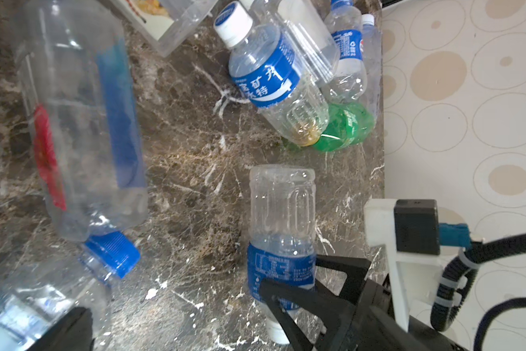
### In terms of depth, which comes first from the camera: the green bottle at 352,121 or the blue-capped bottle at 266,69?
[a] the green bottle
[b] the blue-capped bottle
[b] the blue-capped bottle

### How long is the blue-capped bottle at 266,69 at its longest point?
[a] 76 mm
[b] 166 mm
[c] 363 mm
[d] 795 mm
[b] 166 mm

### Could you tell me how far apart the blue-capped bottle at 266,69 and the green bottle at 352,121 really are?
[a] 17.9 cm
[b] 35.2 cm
[a] 17.9 cm

